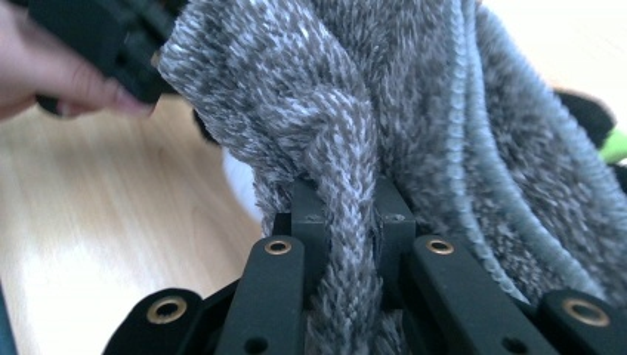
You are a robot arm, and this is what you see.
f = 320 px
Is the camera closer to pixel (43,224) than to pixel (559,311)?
no
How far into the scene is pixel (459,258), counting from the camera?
about 69 millimetres
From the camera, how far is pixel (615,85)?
about 250 millimetres
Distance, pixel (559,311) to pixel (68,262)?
about 257 millimetres
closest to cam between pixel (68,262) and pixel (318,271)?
pixel (318,271)
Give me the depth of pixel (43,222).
about 222 millimetres
